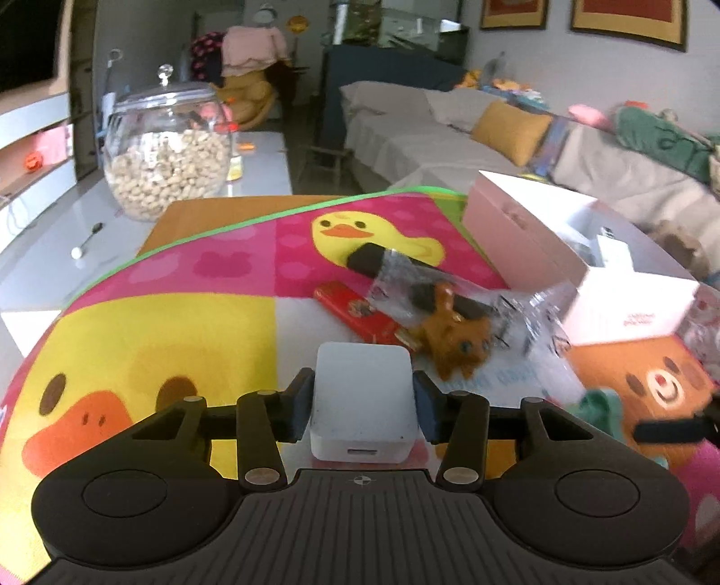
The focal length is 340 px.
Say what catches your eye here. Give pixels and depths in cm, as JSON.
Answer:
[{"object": "cartoon play mat", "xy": [180, 315], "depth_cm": 19.0}, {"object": "red flat box", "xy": [356, 311], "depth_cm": 20.7}, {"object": "white square charger", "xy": [363, 401], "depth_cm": 12.5}, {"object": "yellow cushion", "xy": [511, 131], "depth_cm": 120.1}, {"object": "orange toy cat", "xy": [455, 342], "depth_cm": 16.7}]

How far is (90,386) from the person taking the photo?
0.135 metres

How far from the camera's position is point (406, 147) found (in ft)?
3.855

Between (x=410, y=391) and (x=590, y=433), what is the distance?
0.074 meters

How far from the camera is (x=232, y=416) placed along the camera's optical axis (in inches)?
3.47

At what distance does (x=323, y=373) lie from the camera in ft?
0.438

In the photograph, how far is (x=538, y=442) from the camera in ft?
0.217

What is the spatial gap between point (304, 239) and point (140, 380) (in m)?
0.186

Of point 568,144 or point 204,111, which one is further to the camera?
point 568,144

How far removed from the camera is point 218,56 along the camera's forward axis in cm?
179.0

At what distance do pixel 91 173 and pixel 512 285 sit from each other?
10.189 ft

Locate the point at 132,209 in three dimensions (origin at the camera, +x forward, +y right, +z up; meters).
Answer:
(0.511, -0.429, 0.162)

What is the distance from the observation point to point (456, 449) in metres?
0.068

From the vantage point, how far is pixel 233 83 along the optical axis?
1.891 m

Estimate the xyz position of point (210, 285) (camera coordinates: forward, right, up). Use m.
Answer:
(0.217, -0.104, 0.007)

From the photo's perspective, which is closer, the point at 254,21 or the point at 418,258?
the point at 418,258

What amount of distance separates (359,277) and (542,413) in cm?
18.8
